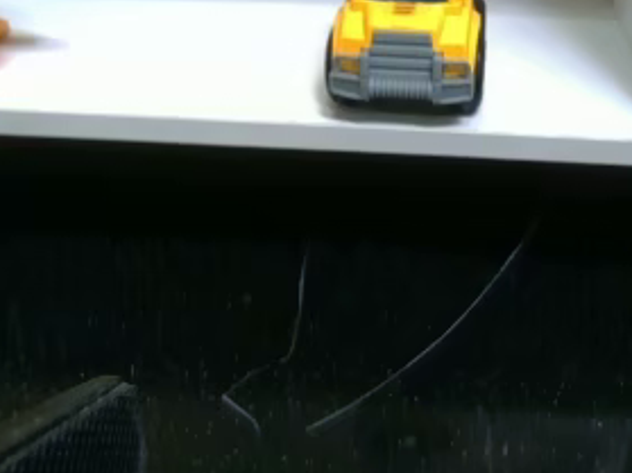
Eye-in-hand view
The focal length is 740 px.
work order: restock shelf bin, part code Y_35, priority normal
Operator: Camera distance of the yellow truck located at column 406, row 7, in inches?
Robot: 10.6 in
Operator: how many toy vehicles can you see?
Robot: just one
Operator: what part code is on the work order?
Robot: Y_35
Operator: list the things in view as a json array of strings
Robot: ["yellow toy truck with grey front", "white shelf-like surface", "thin pale curved strands", "dark textured object in the bottom left corner", "small orange thing at the left edge"]
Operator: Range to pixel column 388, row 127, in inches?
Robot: 11.5 in
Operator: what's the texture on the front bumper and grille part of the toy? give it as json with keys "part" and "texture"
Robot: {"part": "front bumper and grille", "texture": "ridged"}
